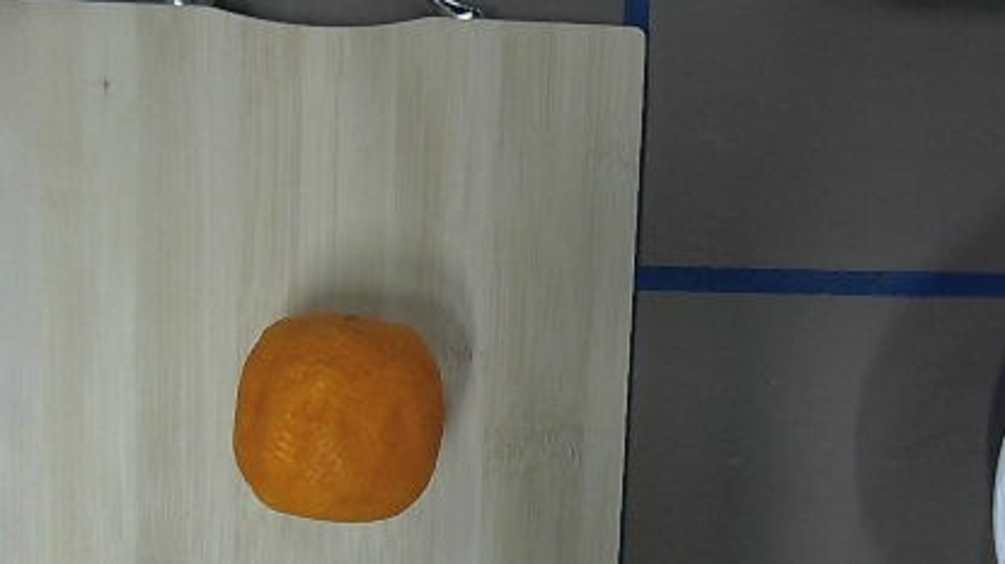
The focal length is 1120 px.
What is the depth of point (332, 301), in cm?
43.5
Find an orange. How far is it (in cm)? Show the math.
Position in the image: (340, 407)
Edges: (239, 405), (441, 430)
Span in pixels = √((441 - 239)² + (430 - 405)²) = 204 px
Real span ≈ 6.9 cm
Distance from the camera = focal length · real span / span in pixels = 1120 · 6.9 / 204 = 37.9 cm
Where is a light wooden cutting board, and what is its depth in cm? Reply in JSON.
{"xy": [209, 175], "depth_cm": 42.5}
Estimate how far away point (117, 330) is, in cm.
43.2
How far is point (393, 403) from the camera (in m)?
0.375
